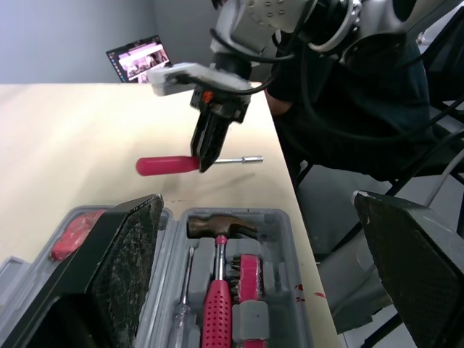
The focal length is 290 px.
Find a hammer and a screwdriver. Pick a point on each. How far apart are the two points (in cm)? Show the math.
Hammer: at (222, 225), depth: about 29.7 cm
Screwdriver: at (148, 166), depth: about 33.2 cm
Gap across the image: about 10.8 cm
Depth gap = 33.2 - 29.7 = 3.5 cm
Straight-line distance = sqrt(gap across the image^2 + depth gap^2) = sqrt(10.8^2 + 3.5^2) = 11.4 cm
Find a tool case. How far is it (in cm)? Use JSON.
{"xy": [104, 279], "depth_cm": 5.9}
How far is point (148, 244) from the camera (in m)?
0.087
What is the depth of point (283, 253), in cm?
28.2
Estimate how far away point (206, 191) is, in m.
0.374
